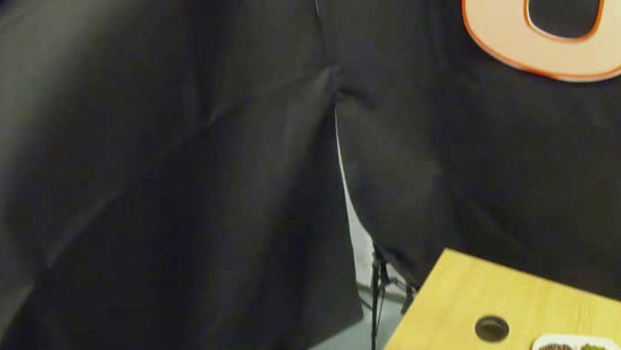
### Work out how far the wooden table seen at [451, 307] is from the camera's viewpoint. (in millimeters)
519 mm, roughly.

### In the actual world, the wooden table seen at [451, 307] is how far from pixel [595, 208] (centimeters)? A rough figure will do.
I'd say 32 cm.

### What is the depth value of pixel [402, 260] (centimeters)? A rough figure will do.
95 cm.

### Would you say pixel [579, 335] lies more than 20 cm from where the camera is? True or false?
true

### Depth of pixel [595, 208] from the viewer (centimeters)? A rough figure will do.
Pixel [595, 208] sits about 47 cm away.

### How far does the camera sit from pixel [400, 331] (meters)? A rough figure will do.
That's 0.50 m.

